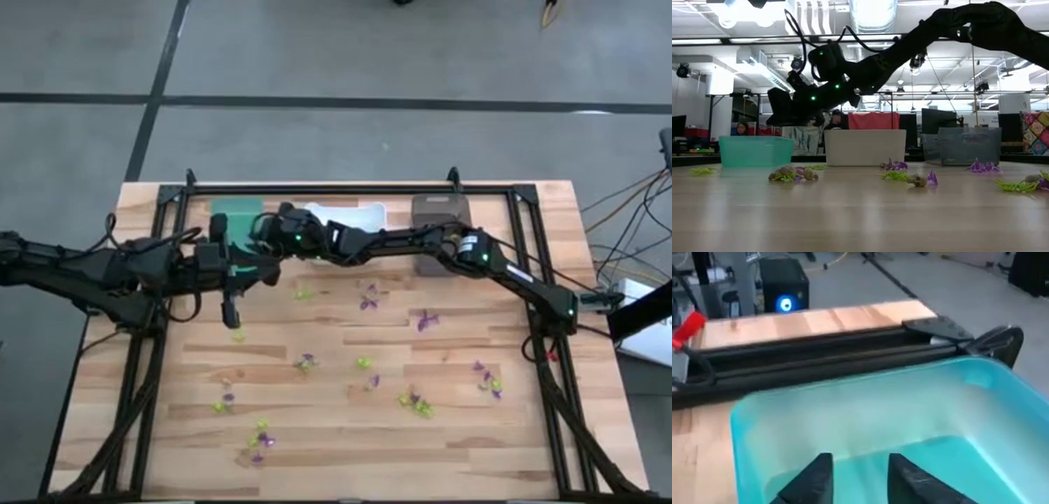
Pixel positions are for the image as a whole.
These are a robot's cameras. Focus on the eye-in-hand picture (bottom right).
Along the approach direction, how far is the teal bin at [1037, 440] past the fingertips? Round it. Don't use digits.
Nine centimetres.

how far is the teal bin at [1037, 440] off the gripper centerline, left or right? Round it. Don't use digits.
Right twelve centimetres.

